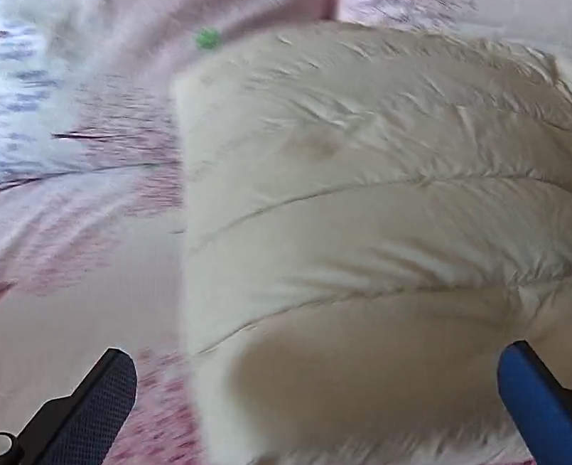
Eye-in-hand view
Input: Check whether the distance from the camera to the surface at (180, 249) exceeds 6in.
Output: yes
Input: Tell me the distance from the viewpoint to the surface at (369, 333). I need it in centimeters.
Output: around 12.7cm
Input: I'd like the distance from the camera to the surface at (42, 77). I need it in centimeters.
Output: around 38.3cm
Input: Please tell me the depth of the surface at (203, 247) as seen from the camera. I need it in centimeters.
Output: around 17.9cm
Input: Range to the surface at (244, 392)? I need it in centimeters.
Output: around 12.4cm
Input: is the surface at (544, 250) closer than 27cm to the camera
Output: yes
